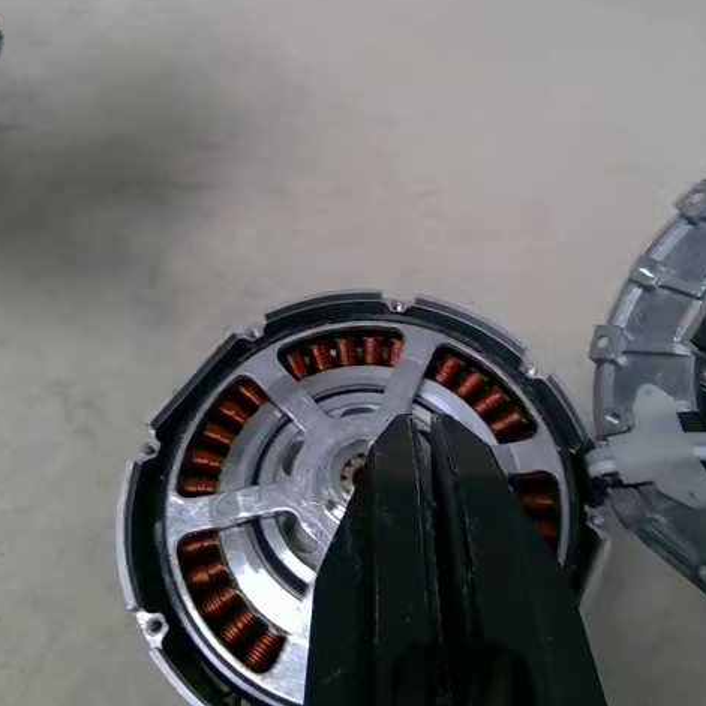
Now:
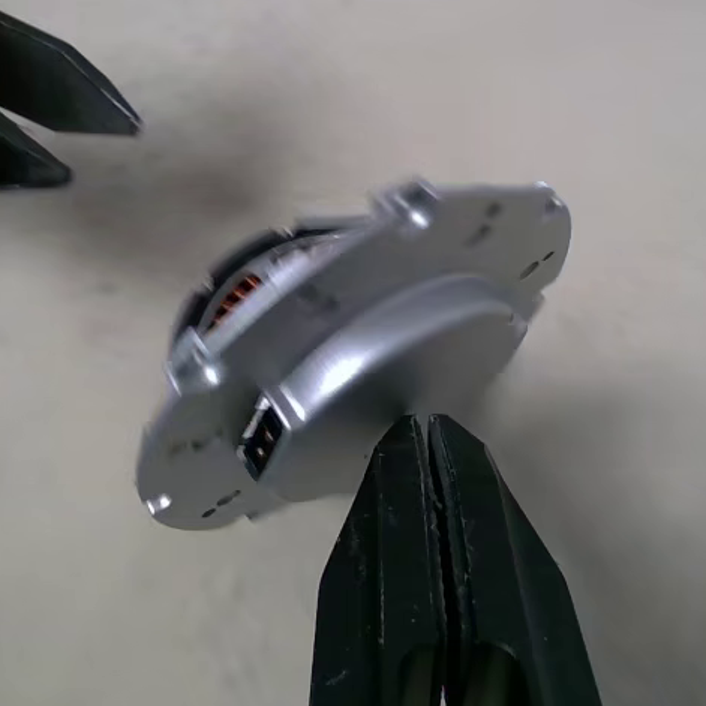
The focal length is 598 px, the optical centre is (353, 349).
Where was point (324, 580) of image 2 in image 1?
on the gripper
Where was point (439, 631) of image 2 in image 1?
on the gripper
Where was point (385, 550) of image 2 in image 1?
on the gripper
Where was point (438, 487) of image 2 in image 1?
on the gripper
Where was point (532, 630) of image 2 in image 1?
on the gripper
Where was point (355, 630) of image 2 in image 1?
on the gripper
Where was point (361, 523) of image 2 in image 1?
on the gripper
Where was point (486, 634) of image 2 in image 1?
on the gripper
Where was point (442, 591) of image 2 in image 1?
on the gripper
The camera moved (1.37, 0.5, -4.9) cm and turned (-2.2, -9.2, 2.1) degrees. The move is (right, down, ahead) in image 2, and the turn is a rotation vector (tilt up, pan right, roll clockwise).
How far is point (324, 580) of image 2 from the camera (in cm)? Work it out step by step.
In image 1: it moves with the camera, so can't triangulate
Depth by eye ≈ 6.5 cm
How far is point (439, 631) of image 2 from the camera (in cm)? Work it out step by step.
In image 1: it moves with the camera, so can't triangulate
Depth by eye ≈ 6.1 cm
